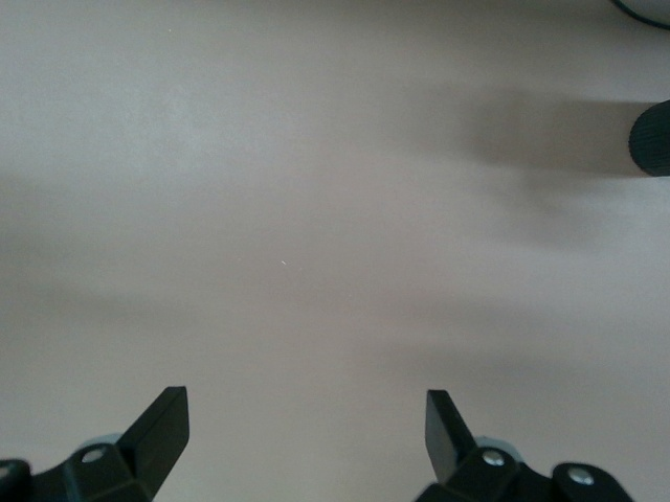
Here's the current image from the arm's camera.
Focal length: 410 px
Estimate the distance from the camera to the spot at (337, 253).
Roughly 55.7 cm.
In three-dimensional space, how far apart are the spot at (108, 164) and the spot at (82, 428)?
Roughly 39.1 cm.
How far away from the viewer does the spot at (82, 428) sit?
Roughly 59.7 cm.
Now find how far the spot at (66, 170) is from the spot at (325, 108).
Roughly 36.1 cm.
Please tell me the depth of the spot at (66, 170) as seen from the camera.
Roughly 54.6 cm.
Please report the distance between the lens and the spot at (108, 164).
Roughly 54.4 cm.
